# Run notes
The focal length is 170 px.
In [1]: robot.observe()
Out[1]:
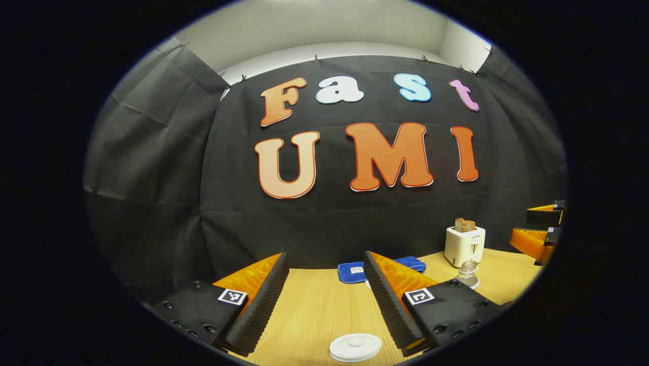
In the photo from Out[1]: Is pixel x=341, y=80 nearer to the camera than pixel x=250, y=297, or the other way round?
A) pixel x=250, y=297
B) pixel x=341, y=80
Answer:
A
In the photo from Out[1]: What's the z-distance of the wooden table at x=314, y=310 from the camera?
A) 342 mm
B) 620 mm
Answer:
A
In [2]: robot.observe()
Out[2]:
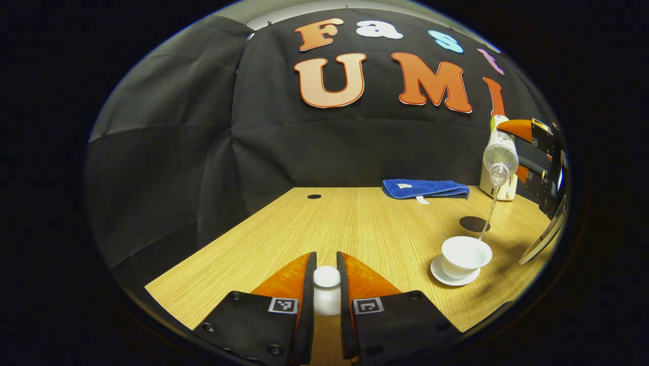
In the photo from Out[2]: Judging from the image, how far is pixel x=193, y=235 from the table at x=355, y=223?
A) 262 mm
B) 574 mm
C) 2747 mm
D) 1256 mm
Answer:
B
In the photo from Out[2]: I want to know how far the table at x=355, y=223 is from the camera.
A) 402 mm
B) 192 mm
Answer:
A
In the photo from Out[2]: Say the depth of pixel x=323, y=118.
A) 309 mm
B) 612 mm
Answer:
B
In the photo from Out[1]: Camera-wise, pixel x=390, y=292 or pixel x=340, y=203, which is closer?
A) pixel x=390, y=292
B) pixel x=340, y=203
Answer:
A
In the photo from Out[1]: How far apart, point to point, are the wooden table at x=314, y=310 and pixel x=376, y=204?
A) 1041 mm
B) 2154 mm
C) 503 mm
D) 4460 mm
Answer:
C
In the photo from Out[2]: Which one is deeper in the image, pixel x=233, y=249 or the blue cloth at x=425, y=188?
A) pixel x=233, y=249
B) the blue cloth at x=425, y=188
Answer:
B
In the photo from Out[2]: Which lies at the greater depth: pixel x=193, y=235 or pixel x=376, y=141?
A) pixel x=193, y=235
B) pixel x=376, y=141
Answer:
B
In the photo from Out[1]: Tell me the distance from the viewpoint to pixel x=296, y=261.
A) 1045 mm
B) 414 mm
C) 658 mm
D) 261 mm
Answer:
C
